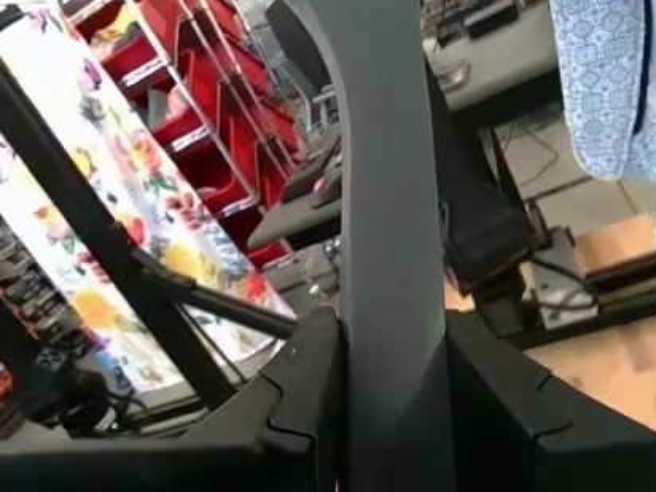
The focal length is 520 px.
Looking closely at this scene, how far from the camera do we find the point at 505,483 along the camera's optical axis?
0.07 meters

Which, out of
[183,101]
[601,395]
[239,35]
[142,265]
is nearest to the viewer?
[601,395]

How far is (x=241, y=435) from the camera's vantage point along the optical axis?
0.06m

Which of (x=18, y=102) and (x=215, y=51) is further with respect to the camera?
(x=215, y=51)

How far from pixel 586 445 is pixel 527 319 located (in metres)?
0.50

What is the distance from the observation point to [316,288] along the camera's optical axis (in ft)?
8.62

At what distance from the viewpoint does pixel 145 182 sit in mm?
2273

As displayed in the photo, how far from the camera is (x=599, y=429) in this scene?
0.06 m

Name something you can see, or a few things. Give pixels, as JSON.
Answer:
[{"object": "hanger", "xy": [382, 164]}]

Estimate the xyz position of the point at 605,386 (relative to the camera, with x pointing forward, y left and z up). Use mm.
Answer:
(439, -240, -121)

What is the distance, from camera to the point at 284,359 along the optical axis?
7.8 cm

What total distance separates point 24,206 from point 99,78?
2.385 ft

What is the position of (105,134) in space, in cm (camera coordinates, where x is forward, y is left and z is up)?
(219.7, 94.1, 47.3)

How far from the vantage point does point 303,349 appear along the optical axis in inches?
3.23

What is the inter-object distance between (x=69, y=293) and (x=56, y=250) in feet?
0.74

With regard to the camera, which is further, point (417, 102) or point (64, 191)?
point (64, 191)

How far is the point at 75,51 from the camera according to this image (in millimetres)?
2053

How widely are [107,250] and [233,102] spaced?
2.07m
